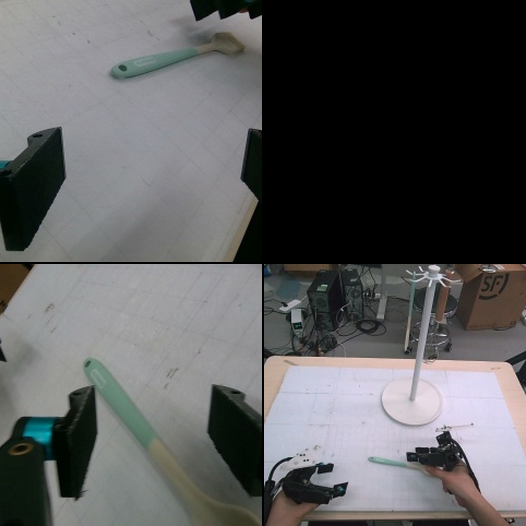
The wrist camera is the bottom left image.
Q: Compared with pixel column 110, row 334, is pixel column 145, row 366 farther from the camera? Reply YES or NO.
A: NO
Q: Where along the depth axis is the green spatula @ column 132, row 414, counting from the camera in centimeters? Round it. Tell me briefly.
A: It's about 16 centimeters away.
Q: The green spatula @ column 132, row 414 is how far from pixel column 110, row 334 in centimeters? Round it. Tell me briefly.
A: Approximately 9 centimeters.
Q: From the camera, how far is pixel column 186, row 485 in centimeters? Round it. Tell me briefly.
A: About 12 centimeters.
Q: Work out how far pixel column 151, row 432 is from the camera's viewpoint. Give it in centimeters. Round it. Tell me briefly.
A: About 14 centimeters from the camera.
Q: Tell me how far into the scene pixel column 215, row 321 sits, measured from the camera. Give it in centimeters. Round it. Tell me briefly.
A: Roughly 15 centimeters from the viewpoint.
